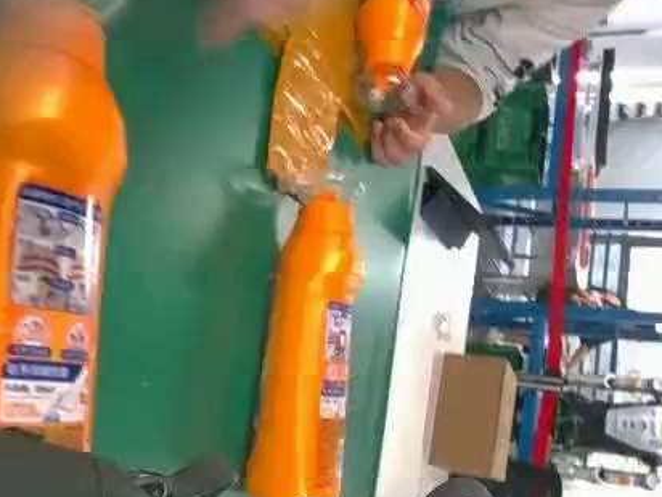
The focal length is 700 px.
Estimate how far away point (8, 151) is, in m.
0.279
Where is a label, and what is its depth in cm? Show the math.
Location: (57, 209)
Endpoints: (51, 309), (63, 193)
Size in the image = sqrt((63 - 51)^2 + (309 - 193)^2) = 117 px
Physical size: about 5.0 cm
Distance from the camera = focal length * physical size / size in the image = 700 * 5.0 / 117 = 29.9 cm
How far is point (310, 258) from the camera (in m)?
0.571
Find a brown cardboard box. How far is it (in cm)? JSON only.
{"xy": [478, 388], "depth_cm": 125.9}
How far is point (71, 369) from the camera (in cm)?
29.2
